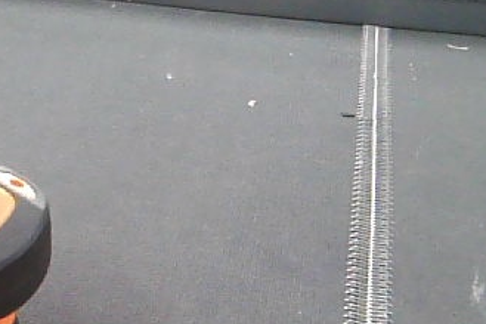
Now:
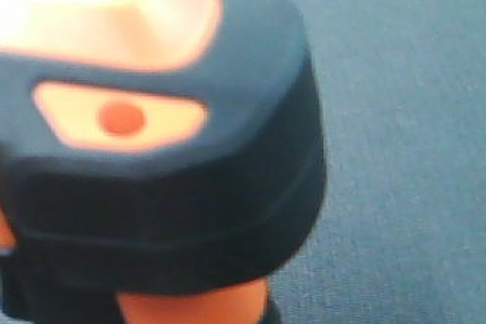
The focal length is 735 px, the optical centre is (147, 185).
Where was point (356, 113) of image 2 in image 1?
[183, 211]
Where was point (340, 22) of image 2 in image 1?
[211, 136]
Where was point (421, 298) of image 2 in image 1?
out of view
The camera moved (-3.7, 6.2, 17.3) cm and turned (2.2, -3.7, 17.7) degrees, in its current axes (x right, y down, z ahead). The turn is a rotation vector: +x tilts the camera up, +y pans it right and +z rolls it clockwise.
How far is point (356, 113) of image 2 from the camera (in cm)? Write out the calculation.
In image 1: (183, 211)
Lens distortion: small
Without the rotation = (183, 211) rotated by (-2.2, 3.7, -17.7) degrees = (241, 220)
Disparity in x = 241 - 356 = -115 px
Pixels from centre = 241 - 147 = 94 px
Depth = (focal length × move right - pixels from centre × move ahead) / disparity = (735 × (-3.7) - 94 × 17.3) / (-115) = (-2719.5 - 1626.2) / (-115) = -4345.7 / (-115) = 37.8 cm
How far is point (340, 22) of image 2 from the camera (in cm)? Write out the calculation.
In image 1: (211, 136)
Lens distortion: small
Without the rotation = (211, 136) rotated by (-2.2, 3.7, -17.7) degrees = (244, 139)
Disparity in y = 139 - 22 = 117 px
Pixels from centre = 139 - 185 = -46 px
Depth = (focal length × move down - pixels from centre × move ahead) / disparity = (735 × 6.2 - (-46) × 17.3) / 117 = (4557 - (-795.8)) / 117 = 5352.8 / 117 = 45.8 cm
